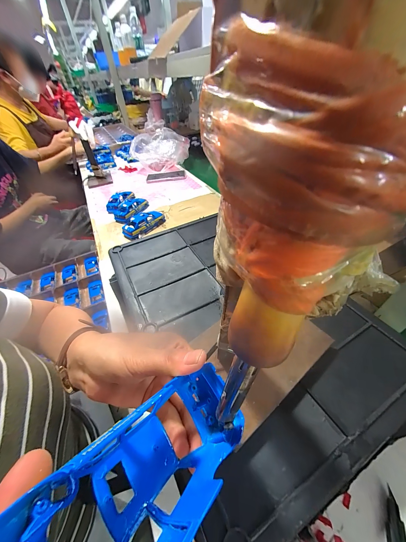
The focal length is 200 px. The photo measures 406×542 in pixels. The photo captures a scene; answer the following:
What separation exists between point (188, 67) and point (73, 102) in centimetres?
43.9

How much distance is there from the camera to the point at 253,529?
0.14 metres

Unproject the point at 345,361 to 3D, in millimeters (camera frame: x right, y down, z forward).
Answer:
(159, 100, 226)

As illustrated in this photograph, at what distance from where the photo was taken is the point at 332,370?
220 mm

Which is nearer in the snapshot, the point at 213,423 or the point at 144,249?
the point at 213,423

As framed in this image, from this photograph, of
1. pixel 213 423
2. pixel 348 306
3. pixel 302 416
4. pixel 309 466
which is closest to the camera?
pixel 213 423

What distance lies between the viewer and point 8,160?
0.90 m

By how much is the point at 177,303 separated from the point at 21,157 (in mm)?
1197

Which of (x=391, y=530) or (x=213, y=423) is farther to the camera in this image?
(x=391, y=530)

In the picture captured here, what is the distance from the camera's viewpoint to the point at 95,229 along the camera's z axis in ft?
2.06

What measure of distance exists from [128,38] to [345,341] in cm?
197.5

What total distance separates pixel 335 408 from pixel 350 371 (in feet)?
0.15

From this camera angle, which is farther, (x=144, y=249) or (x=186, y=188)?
(x=186, y=188)

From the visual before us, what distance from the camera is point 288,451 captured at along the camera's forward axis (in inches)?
6.95

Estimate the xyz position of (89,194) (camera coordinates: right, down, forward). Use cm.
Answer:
(-47.5, -31.7, 84.6)

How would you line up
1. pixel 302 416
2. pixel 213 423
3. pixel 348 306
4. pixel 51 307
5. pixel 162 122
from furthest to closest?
pixel 162 122 > pixel 51 307 > pixel 348 306 > pixel 302 416 > pixel 213 423

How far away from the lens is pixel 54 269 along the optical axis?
32.19 inches

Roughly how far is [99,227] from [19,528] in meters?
0.65

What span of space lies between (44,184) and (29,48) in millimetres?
1145

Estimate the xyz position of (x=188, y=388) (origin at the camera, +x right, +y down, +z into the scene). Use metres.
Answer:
(-0.011, 0.089, 0.153)

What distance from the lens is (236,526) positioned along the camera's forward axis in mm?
146

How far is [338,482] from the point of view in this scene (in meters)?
0.16

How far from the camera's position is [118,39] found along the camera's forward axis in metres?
1.52
